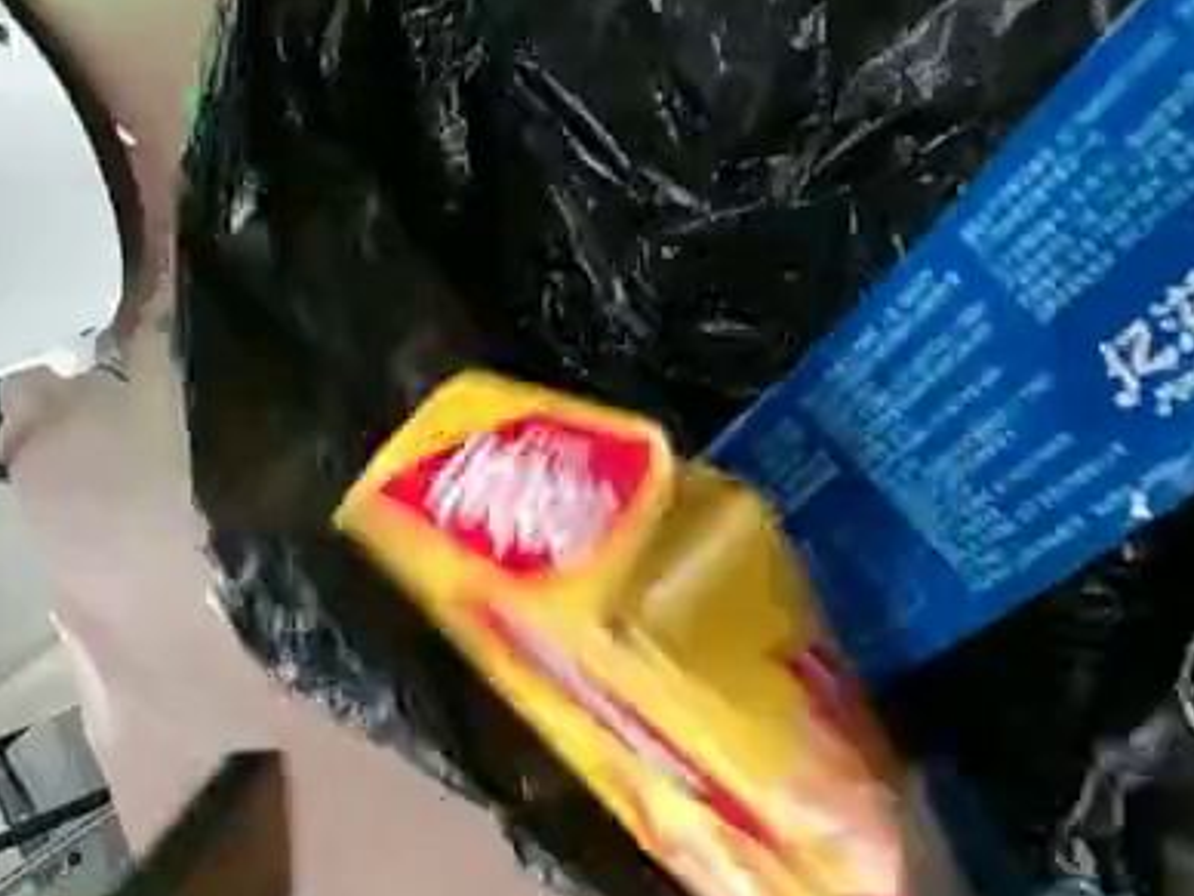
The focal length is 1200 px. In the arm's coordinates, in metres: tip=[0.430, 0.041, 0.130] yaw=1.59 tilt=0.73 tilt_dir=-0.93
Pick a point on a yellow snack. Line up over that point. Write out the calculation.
Yellow snack: at (617, 583)
Going straight down, the gripper lands at: (879, 513)
Gap right in the image ≈ -0.029 m
Gap up in the image ≈ -0.006 m
Image right, in the arm's axes = (cos(yaw), sin(yaw)) = (cos(1.59), sin(1.59)) = (-0.019, 1.000)
Image up, in the arm's axes = (-sin(yaw), cos(yaw)) = (-1.000, -0.019)
Move = gap right × image right + gap up × image up = -0.029 × (-0.019, 1.000) + (-0.006) × (-1.000, -0.019) = (0.007, -0.029) m
Goal = tip + move = (0.430, 0.041) + (0.007, -0.029) = (0.437, 0.012) m
Length of the move = √(0.007² + (-0.029)²) = 0.030 m
Lined up already (within 0.02 m)? 0.030 ≥ 0.02, so no
